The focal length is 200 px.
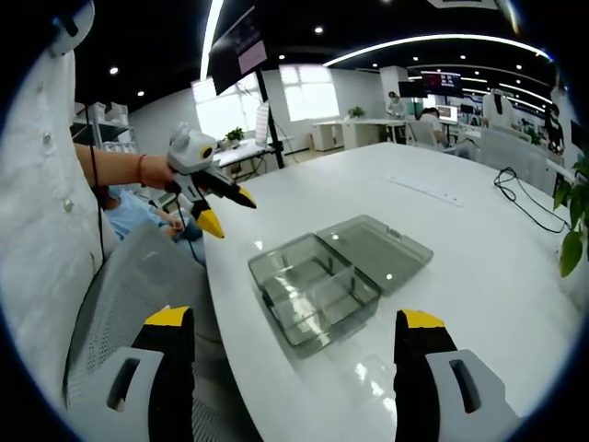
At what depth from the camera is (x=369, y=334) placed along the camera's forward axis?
0.194m

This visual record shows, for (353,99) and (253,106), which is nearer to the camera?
(253,106)

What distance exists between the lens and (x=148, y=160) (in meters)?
0.268

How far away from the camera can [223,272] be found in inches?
13.58

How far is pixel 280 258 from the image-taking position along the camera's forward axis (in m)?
0.307

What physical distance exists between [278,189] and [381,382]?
62.9 centimetres

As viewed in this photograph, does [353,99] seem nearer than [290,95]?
No

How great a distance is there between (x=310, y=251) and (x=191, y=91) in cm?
539.1

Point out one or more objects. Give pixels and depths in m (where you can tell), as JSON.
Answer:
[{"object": "chair", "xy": [130, 286]}, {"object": "box", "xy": [317, 286], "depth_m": 0.217}]

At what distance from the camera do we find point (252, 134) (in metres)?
4.510

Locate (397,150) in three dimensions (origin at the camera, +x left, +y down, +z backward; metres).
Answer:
(-0.569, -0.418, -0.924)

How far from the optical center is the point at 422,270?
251 millimetres

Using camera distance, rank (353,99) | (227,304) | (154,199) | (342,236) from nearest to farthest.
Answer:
(227,304) → (342,236) → (154,199) → (353,99)

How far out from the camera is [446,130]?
6.139ft

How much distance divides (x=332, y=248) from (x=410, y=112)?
395.7cm

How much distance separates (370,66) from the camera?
428.5 centimetres

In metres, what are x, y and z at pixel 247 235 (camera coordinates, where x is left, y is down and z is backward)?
(0.112, 0.023, -0.445)

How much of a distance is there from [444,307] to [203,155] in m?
0.428
